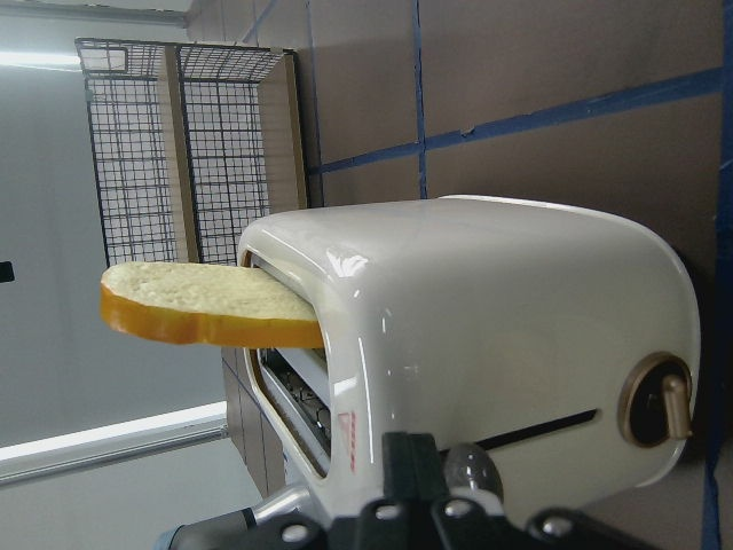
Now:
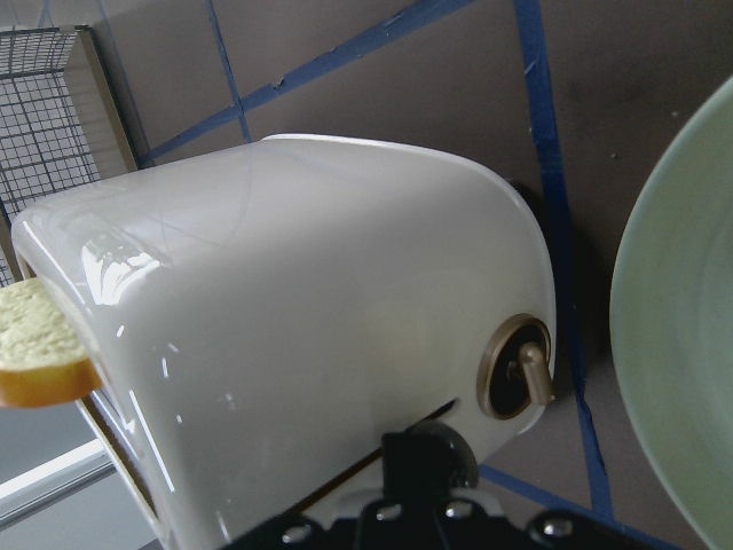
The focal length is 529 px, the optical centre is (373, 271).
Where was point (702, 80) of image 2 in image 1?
out of view
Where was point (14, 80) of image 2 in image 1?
[218, 85]
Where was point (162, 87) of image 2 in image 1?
[349, 114]
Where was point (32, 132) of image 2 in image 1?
[222, 130]
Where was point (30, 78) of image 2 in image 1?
[230, 85]
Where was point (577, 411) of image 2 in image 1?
[704, 486]
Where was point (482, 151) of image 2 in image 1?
[660, 227]
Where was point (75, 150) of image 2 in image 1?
[251, 152]
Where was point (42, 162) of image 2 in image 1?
[224, 157]
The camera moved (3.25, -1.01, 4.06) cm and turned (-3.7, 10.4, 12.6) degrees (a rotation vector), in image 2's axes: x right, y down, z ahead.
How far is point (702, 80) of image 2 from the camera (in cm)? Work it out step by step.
Match in image 1: out of view, so can't triangulate
Depth ≈ 15.4 cm
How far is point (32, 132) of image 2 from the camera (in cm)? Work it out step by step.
Match in image 1: (222, 130)
Lens distortion: small
With the camera's turn undone = (222, 130) rotated by (3.7, -10.4, -12.6) degrees = (73, 132)
Disparity in x = 73 - 32 = 41 px
Pixels from centre = 73 - 373 = -300 px
Depth = (focal length × move right - pixels from centre × move ahead) / disparity = (529 × 3.25 - (-300) × 4.06) / 41 = (1719.25 - (-1218)) / 41 = 2937.25 / 41 = 71.6 cm
